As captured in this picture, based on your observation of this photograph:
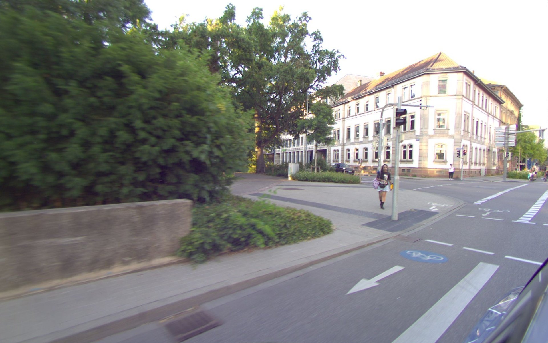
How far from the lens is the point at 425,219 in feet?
26.9

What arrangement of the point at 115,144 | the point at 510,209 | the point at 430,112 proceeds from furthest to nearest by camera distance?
the point at 430,112
the point at 510,209
the point at 115,144

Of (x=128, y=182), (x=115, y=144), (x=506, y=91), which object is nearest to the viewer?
(x=115, y=144)

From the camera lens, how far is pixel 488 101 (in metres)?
41.2

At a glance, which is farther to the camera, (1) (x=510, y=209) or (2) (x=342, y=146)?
(2) (x=342, y=146)

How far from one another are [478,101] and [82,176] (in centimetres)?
4566

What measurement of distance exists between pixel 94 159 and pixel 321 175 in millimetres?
18469

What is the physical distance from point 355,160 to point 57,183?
47321 mm

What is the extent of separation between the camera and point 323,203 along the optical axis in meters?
10.1

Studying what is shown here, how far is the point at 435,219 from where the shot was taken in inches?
323

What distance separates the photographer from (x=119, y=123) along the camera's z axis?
4.24 m

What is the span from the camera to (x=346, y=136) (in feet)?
167

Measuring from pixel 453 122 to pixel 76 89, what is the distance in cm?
3774

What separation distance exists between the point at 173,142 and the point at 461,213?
30.3 ft

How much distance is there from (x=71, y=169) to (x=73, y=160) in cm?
39

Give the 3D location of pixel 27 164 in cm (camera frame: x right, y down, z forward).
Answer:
(-295, -4, 344)

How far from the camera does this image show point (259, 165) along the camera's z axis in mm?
35411

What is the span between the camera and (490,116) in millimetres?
42536

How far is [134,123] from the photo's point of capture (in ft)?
13.5

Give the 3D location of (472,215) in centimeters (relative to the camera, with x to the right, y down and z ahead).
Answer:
(627, 141, 879)

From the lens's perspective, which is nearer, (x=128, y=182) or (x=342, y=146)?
(x=128, y=182)

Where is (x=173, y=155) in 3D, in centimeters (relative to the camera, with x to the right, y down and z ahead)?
(-158, -21, 462)
